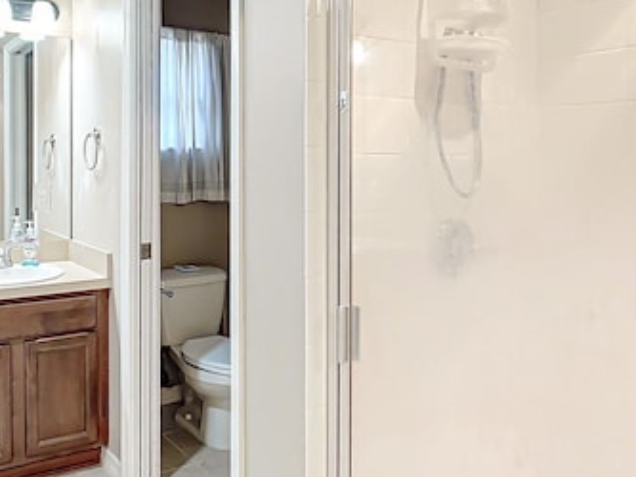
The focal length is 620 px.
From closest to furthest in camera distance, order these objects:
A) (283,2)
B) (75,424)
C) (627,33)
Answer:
1. (627,33)
2. (283,2)
3. (75,424)

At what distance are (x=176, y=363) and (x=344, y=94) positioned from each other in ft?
6.89

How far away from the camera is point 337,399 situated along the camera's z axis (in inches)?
63.8

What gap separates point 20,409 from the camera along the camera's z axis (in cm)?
243

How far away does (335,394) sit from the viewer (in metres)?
1.62

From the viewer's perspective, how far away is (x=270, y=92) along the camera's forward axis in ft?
5.28

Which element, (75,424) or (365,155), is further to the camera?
(75,424)

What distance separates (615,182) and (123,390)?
76.0 inches

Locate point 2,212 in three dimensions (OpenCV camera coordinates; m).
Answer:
(-1.54, -0.12, 2.81)

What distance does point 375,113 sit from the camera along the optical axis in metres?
1.56

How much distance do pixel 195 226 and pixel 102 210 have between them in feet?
2.79

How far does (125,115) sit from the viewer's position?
2310 millimetres

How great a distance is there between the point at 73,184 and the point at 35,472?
1.26 m

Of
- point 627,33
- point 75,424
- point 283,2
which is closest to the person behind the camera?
point 627,33

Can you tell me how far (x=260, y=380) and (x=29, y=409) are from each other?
1277 millimetres

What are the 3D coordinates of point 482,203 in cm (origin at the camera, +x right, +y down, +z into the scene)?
(36, -9, 150)

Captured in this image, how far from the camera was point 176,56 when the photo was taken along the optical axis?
10.0 feet

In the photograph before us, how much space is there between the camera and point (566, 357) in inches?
58.0

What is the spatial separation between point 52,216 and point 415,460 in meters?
2.13

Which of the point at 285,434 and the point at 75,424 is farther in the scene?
the point at 75,424

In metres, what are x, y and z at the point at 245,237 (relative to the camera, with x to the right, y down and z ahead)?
(-0.21, -0.01, 1.73)

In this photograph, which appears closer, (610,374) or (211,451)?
(610,374)

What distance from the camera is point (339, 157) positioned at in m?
1.55
